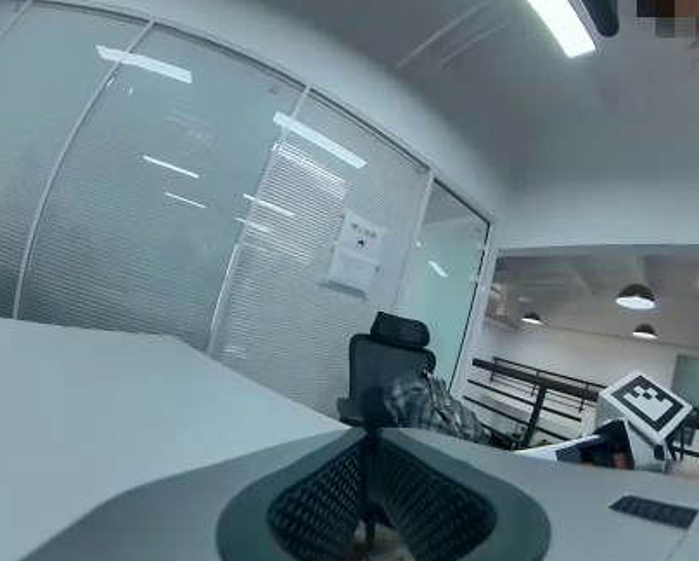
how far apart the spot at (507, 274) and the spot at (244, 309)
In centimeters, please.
424 cm
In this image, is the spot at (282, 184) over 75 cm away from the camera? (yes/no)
yes
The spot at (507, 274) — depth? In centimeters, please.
403 cm
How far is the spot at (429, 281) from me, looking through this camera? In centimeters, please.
205 cm
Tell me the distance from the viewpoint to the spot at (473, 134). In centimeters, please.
224 cm
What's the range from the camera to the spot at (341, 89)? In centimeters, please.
158 cm
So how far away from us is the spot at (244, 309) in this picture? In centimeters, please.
136 cm
